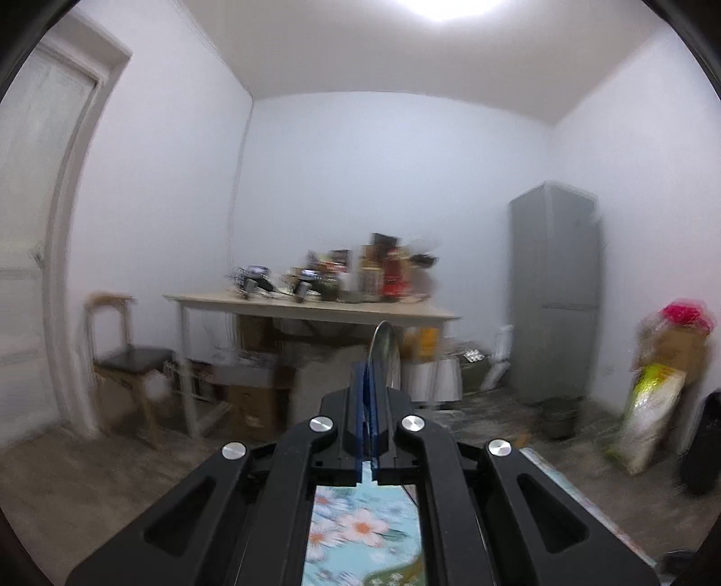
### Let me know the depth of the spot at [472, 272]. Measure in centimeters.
It's 221.8cm away.

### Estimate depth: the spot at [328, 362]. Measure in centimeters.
146.2cm from the camera.

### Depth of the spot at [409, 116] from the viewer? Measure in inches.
Maybe 86.9in.

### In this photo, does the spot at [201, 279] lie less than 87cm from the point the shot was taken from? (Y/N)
N

